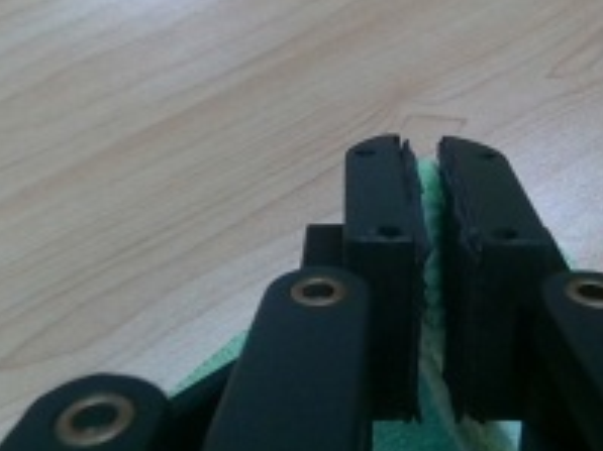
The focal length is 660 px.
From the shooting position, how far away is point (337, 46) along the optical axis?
0.231 m

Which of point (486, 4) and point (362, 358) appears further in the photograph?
point (486, 4)

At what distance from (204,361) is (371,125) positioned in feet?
0.301

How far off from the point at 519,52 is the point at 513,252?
0.170 m

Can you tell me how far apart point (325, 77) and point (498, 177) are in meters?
0.136

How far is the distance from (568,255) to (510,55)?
7.8 centimetres

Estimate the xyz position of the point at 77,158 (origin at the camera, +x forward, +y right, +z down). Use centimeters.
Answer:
(21.3, -6.9, -2.1)

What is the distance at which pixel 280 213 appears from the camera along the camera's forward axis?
0.203 meters

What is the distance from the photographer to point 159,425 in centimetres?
6.4

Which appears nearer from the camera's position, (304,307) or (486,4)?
(304,307)

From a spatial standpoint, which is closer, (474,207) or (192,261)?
(474,207)

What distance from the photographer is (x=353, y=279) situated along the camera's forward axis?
0.262 feet

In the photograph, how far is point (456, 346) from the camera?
91mm

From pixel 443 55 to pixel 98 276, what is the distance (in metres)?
0.135

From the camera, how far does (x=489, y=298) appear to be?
0.270ft

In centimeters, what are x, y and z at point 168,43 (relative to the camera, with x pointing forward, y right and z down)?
(23.2, -4.6, -6.3)

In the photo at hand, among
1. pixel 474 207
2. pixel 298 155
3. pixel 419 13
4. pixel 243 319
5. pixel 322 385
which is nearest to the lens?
pixel 322 385

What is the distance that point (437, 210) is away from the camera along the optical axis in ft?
0.354

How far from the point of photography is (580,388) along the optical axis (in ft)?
0.208

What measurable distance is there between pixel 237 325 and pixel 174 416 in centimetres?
11.9

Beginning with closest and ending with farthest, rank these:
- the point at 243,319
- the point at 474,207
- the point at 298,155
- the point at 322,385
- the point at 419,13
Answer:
the point at 322,385
the point at 474,207
the point at 243,319
the point at 298,155
the point at 419,13

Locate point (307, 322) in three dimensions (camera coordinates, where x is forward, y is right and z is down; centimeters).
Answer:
(7.3, 0.1, 1.1)

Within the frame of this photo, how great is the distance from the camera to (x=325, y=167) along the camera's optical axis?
0.210 m
